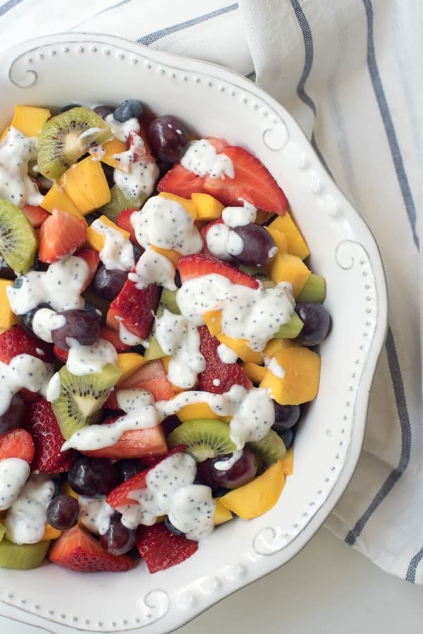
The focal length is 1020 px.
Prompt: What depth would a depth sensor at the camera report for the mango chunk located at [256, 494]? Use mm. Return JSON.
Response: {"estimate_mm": 489}

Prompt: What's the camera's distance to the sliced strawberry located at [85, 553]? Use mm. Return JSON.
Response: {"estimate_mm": 483}

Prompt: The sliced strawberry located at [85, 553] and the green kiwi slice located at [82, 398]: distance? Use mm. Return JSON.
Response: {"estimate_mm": 75}

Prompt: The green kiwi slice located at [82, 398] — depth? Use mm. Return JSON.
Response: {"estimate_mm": 475}

